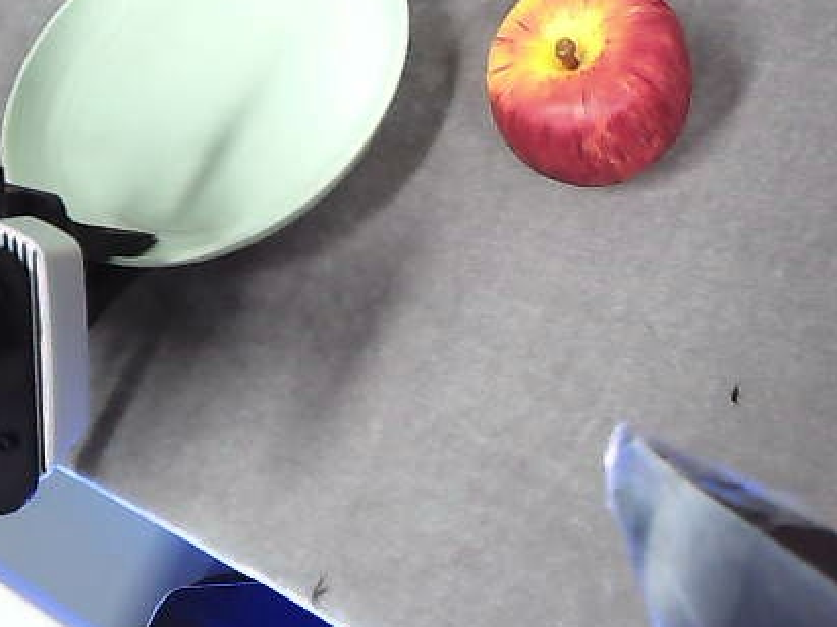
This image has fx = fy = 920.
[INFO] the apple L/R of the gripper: Right.
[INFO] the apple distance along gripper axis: 19.6 cm.
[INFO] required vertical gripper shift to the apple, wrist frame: Up by 2.3 cm.
